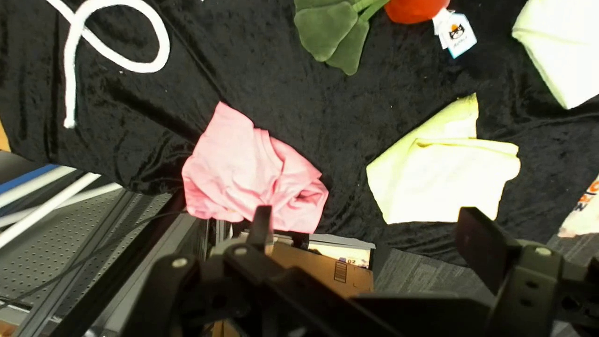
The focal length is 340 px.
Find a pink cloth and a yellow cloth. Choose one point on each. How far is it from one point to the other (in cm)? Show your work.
Pink cloth: at (245, 164), depth ≈ 54.0 cm
Yellow cloth: at (445, 183), depth ≈ 50.5 cm
Difference across the image ≈ 30.0 cm
Depth difference = 54.0 - 50.5 = 3.5 cm
Distance = √(difference across the image² + depth difference²) = √(30.0² + 3.5²) = 30.2 cm
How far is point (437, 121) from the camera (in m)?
0.46
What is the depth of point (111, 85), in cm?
54.3
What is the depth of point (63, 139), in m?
0.62
